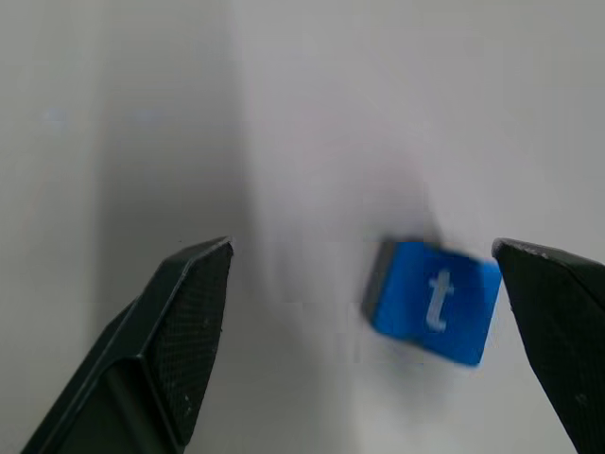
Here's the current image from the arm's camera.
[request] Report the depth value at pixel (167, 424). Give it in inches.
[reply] 2.5
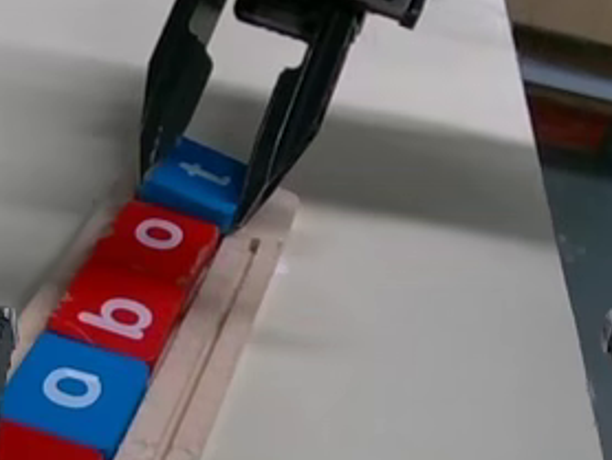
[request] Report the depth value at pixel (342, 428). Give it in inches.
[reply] 9.7
